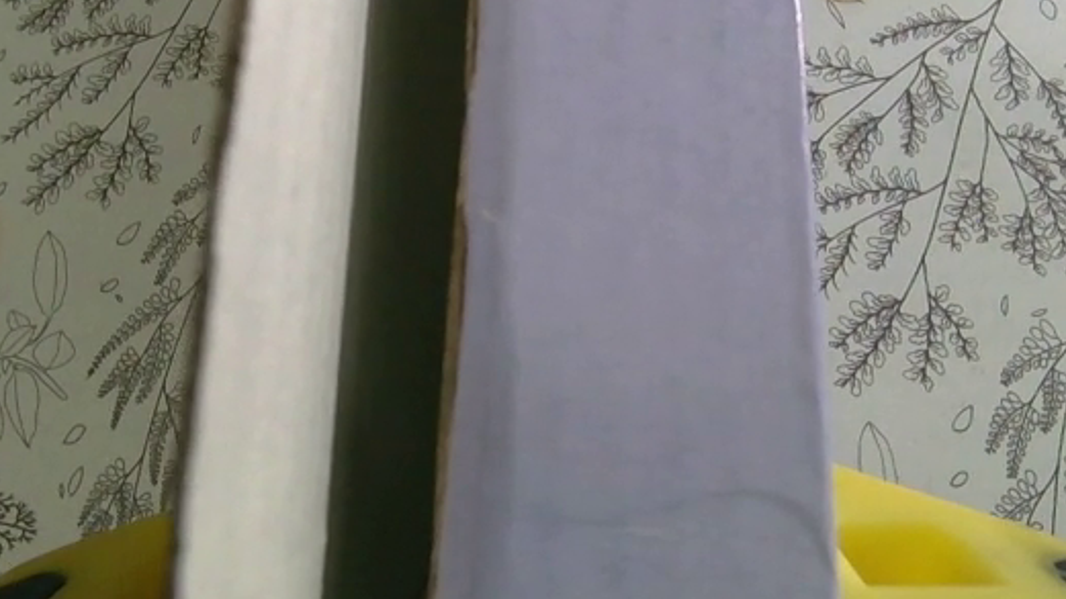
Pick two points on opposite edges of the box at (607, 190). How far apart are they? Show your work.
Real size ≈ 2.7 cm
Edges: (461, 190), (811, 190)
Size in the image = 811 − 461 = 350 px
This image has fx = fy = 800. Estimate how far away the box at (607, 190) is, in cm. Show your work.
Depth = focal length × real size ÷ size in the image = 800 × 2.7 ÷ 350 = 6.2 cm
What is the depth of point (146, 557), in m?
0.068
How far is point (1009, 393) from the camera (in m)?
0.182
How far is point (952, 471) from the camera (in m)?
0.177
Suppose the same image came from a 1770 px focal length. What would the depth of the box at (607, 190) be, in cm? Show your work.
Depth = focal length × real size ÷ size in the image = 1770 × 2.7 ÷ 350 = 13.7 cm
